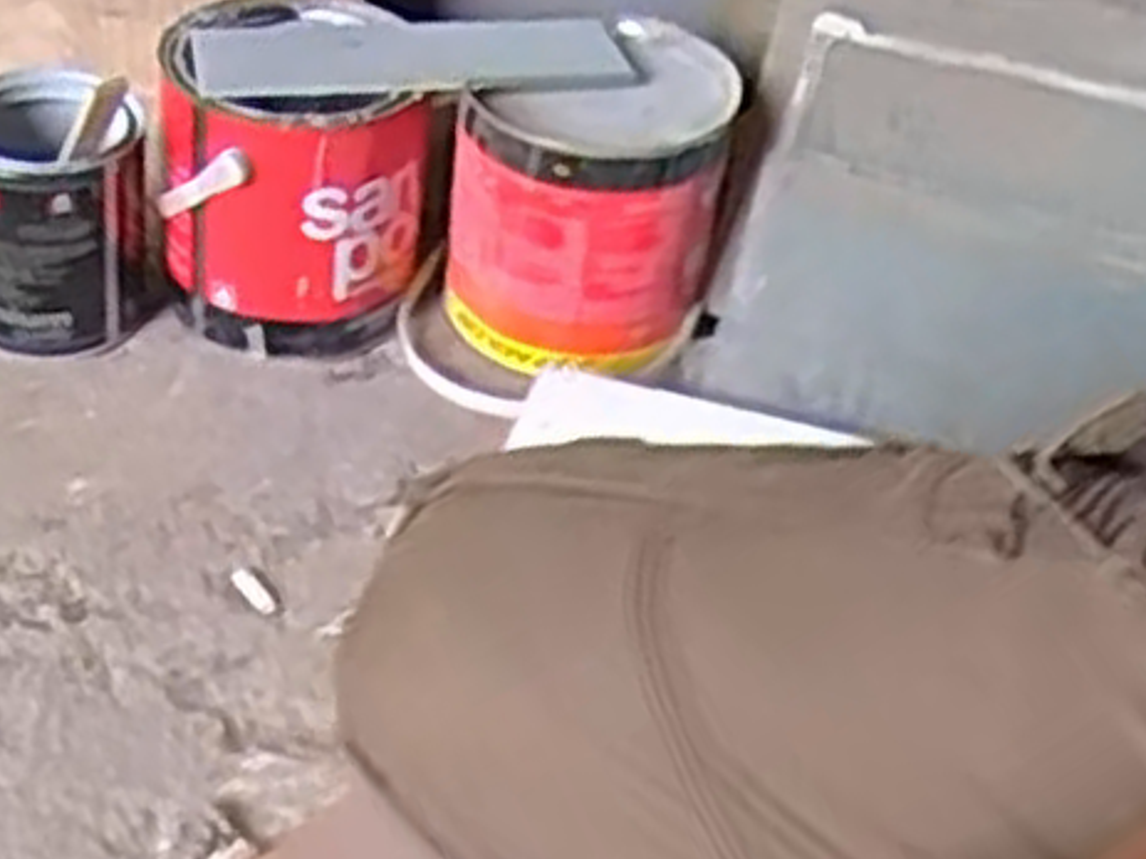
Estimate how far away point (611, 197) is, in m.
0.926
